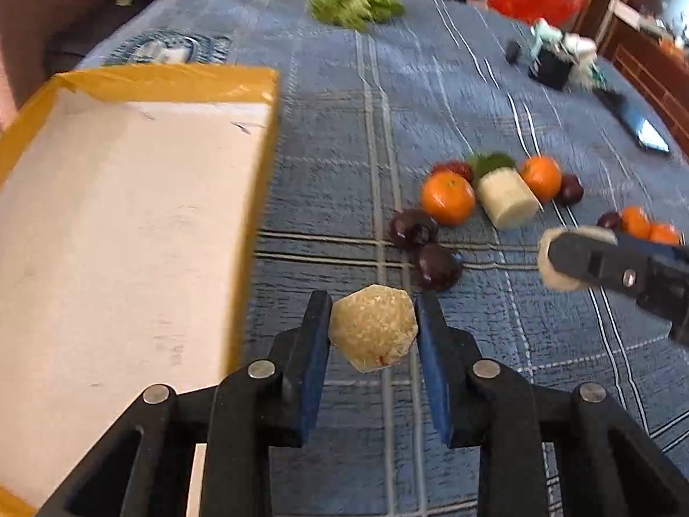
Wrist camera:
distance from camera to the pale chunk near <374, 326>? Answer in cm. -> Its depth is about 11.2 centimetres.
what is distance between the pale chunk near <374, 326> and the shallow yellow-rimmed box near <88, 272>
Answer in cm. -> Around 17.5 centimetres.
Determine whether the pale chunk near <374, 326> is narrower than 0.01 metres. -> No
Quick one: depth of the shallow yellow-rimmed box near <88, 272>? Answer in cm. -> Maybe 15.8 centimetres.
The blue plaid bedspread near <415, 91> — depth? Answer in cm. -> 35.0 centimetres, roughly.
